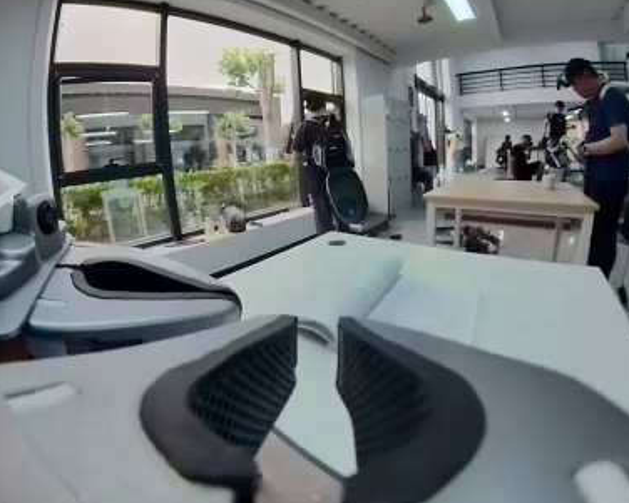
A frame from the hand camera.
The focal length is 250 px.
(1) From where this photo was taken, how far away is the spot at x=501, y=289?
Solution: approximately 0.46 metres
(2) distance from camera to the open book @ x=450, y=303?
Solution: approximately 0.45 metres
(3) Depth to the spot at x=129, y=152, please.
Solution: approximately 1.71 metres
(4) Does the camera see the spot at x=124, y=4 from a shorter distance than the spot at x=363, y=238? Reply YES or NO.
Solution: NO
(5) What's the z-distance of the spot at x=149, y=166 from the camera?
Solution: approximately 1.84 metres
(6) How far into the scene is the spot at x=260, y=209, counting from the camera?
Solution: approximately 2.89 metres
